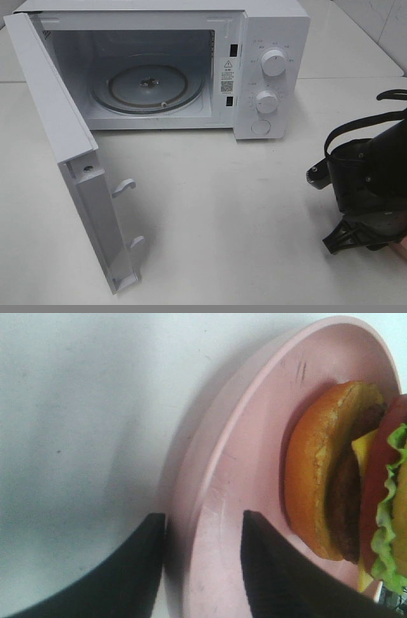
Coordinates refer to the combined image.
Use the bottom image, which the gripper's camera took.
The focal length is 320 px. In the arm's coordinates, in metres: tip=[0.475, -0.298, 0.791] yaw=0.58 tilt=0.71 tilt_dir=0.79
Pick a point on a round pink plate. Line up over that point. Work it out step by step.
Round pink plate: pixel (254, 434)
Spot straight below the gripper: (157, 510)
Error right in the picture ≈ 0.048 m
Error up in the picture ≈ 0.032 m
Picture right, in the arm's axes = (cos(yaw), sin(yaw)) = (cos(0.58), sin(0.58)) = (0.836, 0.548)
Picture up, in the arm's axes = (-sin(yaw), cos(yaw)) = (-0.548, 0.836)
Move = error right · picture right + error up · picture up = 0.048 · (0.836, 0.548) + 0.032 · (-0.548, 0.836) = (0.023, 0.053) m
Goal = tip + move = (0.475, -0.298) + (0.023, 0.053) = (0.498, -0.245) m
Distance to move = √(0.023² + 0.053²) = 0.058 m
Lined up before the move (within 0.02 m)? 0.058 ≥ 0.02, so no
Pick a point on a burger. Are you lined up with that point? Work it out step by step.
Burger: pixel (346, 478)
Spot straight below the gripper: (157, 510)
Error right in the picture ≈ 0.072 m
Error up in the picture ≈ 0.014 m
Picture right, in the arm's axes = (cos(yaw), sin(yaw)) = (cos(0.58), sin(0.58)) = (0.836, 0.548)
Picture up, in the arm's axes = (-sin(yaw), cos(yaw)) = (-0.548, 0.836)
Move = error right · picture right + error up · picture up = 0.072 · (0.836, 0.548) + 0.014 · (-0.548, 0.836) = (0.053, 0.051) m
Goal = tip + move = (0.475, -0.298) + (0.053, 0.051) = (0.528, -0.247) m
Distance to move = √(0.053² + 0.051²) = 0.074 m
Lined up (within 0.02 m)? 0.074 ≥ 0.02, so no
